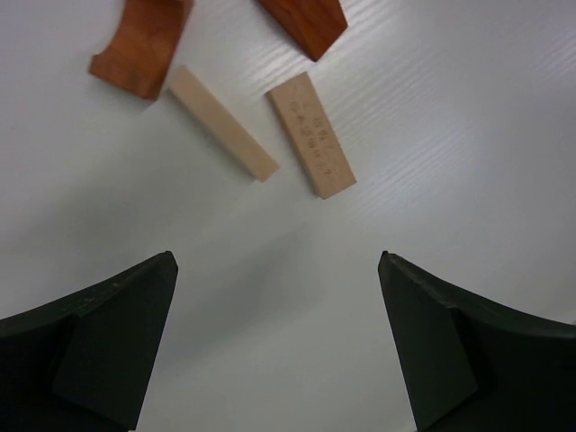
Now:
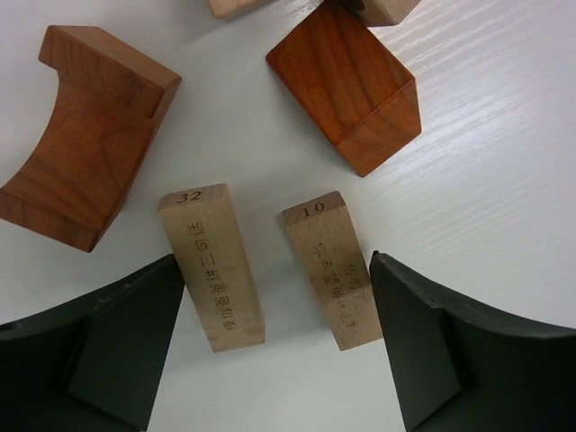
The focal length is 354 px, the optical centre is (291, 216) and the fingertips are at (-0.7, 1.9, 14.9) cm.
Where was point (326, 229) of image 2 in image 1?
[297, 90]
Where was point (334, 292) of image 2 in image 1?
[310, 142]
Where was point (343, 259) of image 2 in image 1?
[312, 114]
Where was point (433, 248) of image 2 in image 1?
[377, 116]
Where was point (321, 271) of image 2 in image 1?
[298, 124]
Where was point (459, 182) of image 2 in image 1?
[381, 61]
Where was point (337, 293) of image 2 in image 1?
[312, 144]
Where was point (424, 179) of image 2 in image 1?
[358, 61]
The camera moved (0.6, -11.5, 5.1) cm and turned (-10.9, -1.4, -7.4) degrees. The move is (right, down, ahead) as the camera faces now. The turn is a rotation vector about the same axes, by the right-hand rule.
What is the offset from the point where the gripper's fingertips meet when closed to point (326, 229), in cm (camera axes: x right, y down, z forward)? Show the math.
Match in image 1: (297, 90)
Lens distortion: small
With the camera's turn undone = (297, 90) rotated by (10.9, 1.4, 7.4) degrees = (329, 10)
Shift in y = 10 − 229 = -219 px
Pixels from centre = 10 − 216 = -206 px
Depth = (focal length × move down − pixels from centre × move ahead) ÷ shift = (354 × (-11.5) − (-206) × 5.1) ÷ (-219) = (-4071 − (-1050.6)) ÷ (-219) = -3020.4 ÷ (-219) = 13.8 cm
Right of the camera = (x − centre x) × depth ÷ focal length = (326 − 291) × 13.8 ÷ 354 = 1.4 cm
Down from the camera = (y − centre y) × depth ÷ focal length = (229 − 216) × 13.8 ÷ 354 = 0.5 cm
From the fingertips = (right, down, depth) − fingertips = (1.4, 0.5, 13.8) − (-0.7, 1.9, 14.9) = (2.1, -1.4, -1.1) cm
Between the fingers? maybe
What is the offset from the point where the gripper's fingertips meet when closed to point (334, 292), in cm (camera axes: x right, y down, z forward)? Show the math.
Match in image 1: (310, 142)
Lens distortion: small
With the camera's turn undone = (310, 142) rotated by (10.9, 1.4, 7.4) degrees = (335, 72)
Shift in y = 72 − 292 = -220 px
Pixels from centre = 72 − 216 = -144 px
Depth = (focal length × move down − pixels from centre × move ahead) ÷ shift = (354 × (-11.5) − (-144) × 5.1) ÷ (-220) = (-4071 − (-734.4)) ÷ (-220) = -3336.6 ÷ (-220) = 15.2 cm
Right of the camera = (x − centre x) × depth ÷ focal length = (334 − 291) × 15.2 ÷ 354 = 1.8 cm
Down from the camera = (y − centre y) × depth ÷ focal length = (292 − 216) × 15.2 ÷ 354 = 3.3 cm
From the fingertips = (right, down, depth) − fingertips = (1.8, 3.3, 15.2) − (-0.7, 1.9, 14.9) = (2.5, 1.4, 0.3) cm
Between the fingers? maybe
